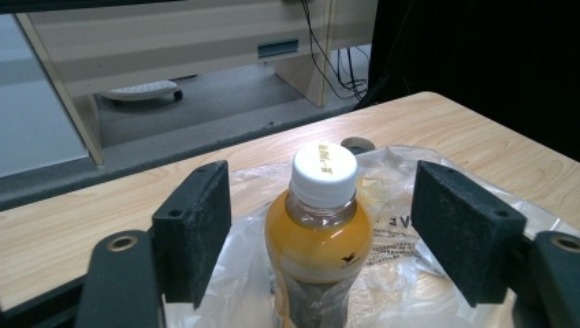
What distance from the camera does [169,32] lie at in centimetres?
115.9

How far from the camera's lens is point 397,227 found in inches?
11.51

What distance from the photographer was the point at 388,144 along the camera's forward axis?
43.6cm

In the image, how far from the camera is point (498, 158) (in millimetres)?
412

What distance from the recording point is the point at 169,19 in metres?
1.133

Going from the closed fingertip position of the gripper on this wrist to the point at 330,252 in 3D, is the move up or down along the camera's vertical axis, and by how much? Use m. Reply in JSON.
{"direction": "down", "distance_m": 0.034}

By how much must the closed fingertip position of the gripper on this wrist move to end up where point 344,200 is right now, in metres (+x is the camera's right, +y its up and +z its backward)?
(0.014, -0.009, -0.020)

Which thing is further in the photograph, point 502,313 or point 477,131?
point 477,131

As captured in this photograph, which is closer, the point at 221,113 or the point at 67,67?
the point at 67,67

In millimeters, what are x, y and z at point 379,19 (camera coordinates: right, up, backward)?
(387, 629, -1284)

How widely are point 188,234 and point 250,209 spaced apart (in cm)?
19.4

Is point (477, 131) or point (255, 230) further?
point (477, 131)

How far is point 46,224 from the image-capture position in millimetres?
310

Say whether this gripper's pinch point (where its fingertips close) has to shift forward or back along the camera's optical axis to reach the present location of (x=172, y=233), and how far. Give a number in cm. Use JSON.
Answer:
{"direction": "back", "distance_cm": 4.6}

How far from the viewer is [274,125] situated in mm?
1586

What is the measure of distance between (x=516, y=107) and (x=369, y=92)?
1.949 feet

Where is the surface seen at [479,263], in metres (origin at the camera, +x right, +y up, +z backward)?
(0.047, -0.024, -0.073)

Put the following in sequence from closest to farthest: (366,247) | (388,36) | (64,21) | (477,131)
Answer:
(366,247) → (477,131) → (64,21) → (388,36)

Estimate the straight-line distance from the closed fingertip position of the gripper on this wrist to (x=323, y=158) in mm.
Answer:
25

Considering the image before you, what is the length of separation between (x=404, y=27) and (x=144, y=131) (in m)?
1.332

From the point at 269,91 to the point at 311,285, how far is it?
1.839 m

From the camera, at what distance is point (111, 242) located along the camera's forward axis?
0.064 metres

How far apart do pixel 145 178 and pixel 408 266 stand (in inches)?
12.28

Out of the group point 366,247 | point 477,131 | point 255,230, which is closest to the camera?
point 366,247

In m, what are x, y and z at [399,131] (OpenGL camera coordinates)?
(0.169, 0.051, -0.462)

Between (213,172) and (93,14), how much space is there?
125.0 cm

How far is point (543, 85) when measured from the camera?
1.045 m
